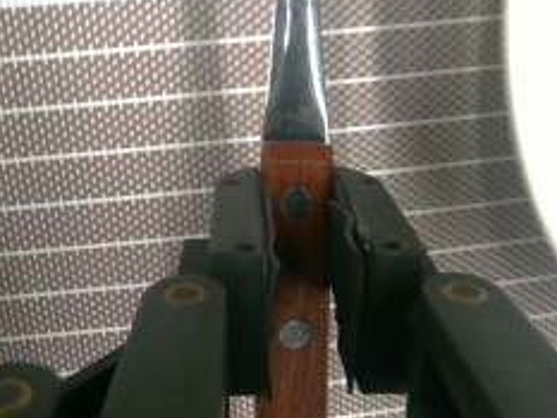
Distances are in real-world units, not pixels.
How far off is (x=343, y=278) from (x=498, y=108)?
0.283 ft

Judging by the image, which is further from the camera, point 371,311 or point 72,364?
point 72,364

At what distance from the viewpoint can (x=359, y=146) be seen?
14.4cm

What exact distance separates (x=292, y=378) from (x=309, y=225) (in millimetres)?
29

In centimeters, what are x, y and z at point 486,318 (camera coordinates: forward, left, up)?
(6.8, -2.6, -1.4)

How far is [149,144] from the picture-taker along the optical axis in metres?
0.14

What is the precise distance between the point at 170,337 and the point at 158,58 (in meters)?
0.09

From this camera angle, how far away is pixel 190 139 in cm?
13.7

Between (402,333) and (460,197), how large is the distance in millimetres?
83

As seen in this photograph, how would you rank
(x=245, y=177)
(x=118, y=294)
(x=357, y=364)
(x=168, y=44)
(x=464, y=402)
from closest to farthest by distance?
(x=464, y=402), (x=357, y=364), (x=245, y=177), (x=168, y=44), (x=118, y=294)

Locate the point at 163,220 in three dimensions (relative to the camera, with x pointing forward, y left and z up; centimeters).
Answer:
(14.4, 3.2, -0.3)

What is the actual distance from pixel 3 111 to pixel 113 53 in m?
0.03

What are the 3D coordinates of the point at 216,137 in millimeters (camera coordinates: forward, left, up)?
(138, 17, 19)

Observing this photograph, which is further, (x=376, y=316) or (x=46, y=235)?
(x=46, y=235)

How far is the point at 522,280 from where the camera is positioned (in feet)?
0.54

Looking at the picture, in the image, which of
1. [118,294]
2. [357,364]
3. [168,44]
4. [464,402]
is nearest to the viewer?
[464,402]

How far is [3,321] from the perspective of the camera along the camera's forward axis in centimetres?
14.8

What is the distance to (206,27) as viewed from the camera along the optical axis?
128 millimetres

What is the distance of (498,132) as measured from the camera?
148 millimetres

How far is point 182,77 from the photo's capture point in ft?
0.43

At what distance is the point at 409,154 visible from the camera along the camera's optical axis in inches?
5.78

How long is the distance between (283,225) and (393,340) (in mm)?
29

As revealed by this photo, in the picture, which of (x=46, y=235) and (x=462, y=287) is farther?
(x=46, y=235)
